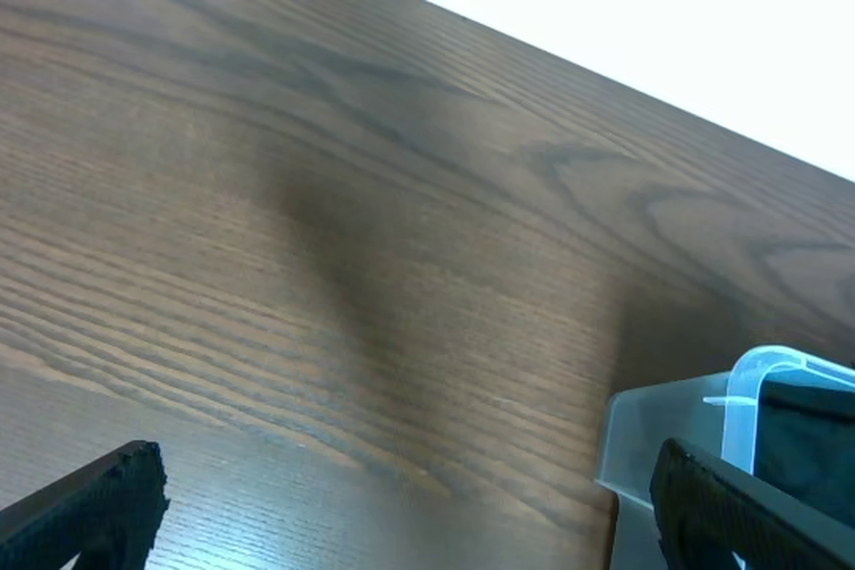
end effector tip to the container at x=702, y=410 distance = 9.0 inches
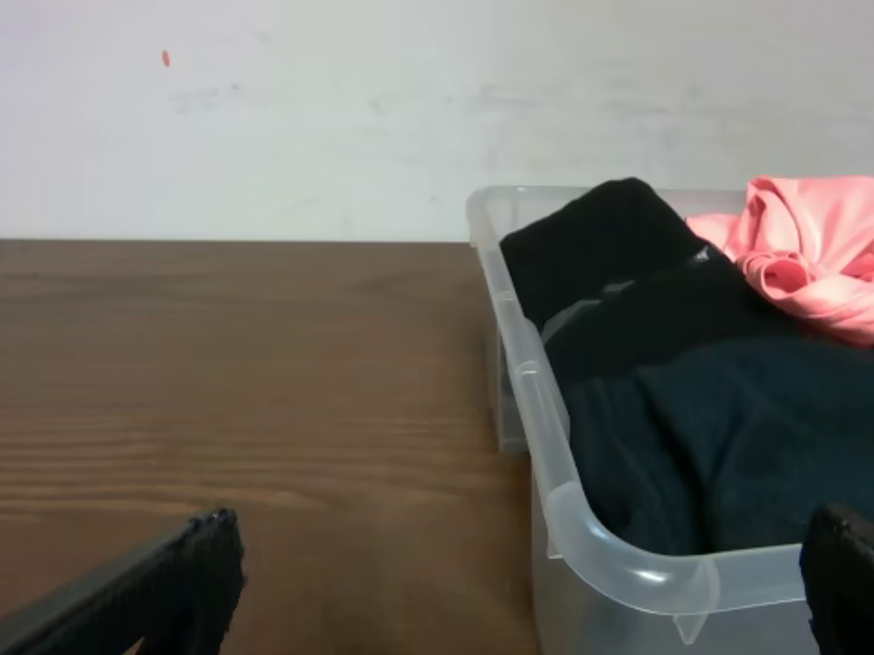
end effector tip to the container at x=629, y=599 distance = 2.4 inches
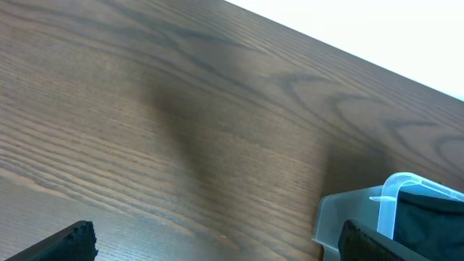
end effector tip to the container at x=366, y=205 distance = 9.3 inches
